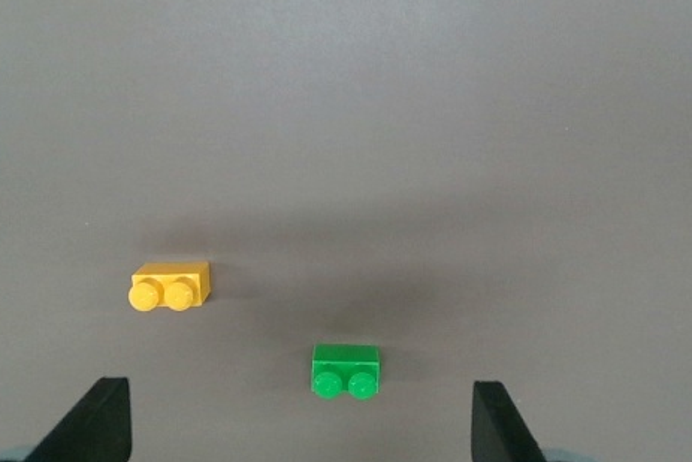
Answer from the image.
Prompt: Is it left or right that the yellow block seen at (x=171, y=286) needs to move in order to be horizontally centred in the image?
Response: Right.

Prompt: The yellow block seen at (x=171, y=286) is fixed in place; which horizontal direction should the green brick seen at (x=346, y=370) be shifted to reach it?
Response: Left.

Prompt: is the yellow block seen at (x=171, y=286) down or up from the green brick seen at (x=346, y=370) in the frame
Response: Up.

